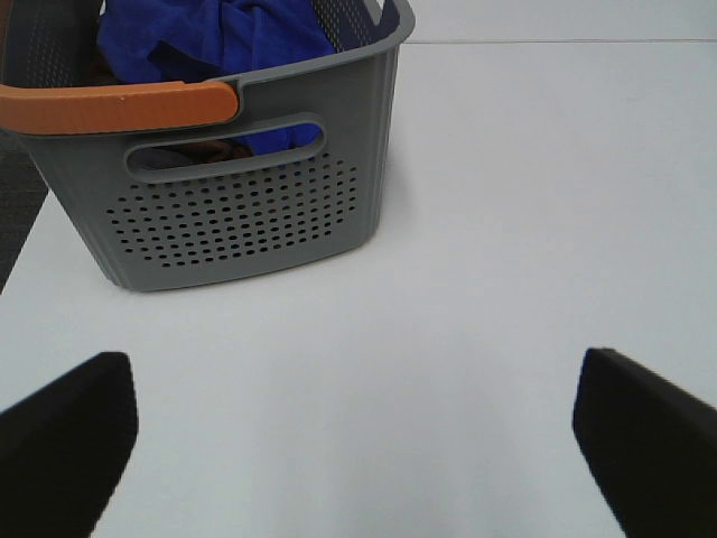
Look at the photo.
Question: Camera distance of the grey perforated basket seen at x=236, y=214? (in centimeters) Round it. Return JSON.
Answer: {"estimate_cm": 39}

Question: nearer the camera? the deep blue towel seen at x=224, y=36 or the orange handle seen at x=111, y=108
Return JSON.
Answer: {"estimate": "orange handle"}

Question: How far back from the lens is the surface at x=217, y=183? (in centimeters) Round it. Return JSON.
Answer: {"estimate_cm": 36}

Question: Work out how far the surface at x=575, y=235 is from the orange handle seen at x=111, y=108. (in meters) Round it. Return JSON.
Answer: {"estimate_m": 0.38}

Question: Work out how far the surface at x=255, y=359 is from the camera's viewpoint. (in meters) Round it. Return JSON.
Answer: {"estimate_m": 0.40}

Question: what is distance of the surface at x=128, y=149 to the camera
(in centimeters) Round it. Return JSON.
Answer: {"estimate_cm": 32}

